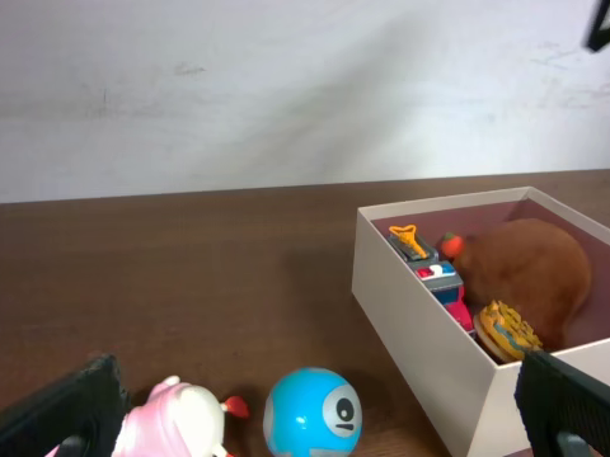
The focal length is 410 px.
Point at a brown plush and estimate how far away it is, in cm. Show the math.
Location: (522, 262)
Opposite edges: (468, 238), (579, 304)
Apparent size = √((579 - 468)² + (304 - 238)²) = 129 px
True size ≈ 10.6 cm
Distance from the camera = focal length × true size / apparent size = 410 × 10.6 / 129 = 33.7 cm
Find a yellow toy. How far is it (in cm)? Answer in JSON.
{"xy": [508, 338], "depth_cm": 30.9}
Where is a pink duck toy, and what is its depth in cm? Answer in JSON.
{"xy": [173, 427], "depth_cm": 22.7}
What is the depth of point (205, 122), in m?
0.567
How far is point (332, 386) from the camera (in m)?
0.237
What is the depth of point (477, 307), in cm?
37.2
